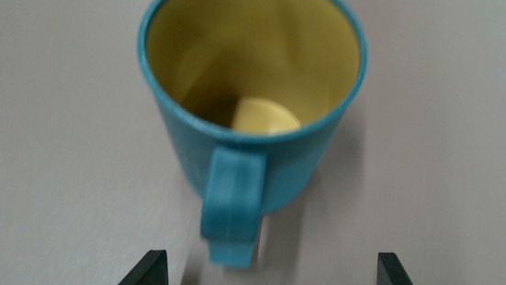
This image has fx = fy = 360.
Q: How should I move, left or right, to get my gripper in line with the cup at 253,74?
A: Hmm, left.
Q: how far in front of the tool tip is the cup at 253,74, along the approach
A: Looks like 4.8 centimetres.
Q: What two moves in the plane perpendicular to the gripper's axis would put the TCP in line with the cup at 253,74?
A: Move 1.5 centimetres left and 8.7 centimetres up.
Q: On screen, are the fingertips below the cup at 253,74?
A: Yes.
